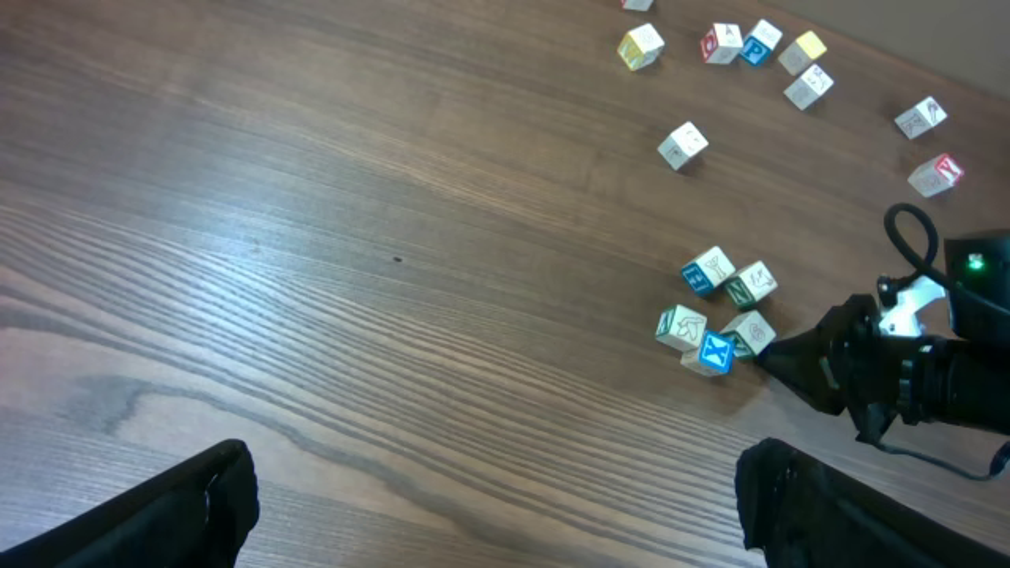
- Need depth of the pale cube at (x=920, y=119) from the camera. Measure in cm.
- 57.9 cm
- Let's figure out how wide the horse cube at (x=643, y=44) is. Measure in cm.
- 4.1 cm
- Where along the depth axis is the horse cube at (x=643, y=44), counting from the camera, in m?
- 0.523 m
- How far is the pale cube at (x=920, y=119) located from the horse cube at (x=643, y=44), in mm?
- 343 mm
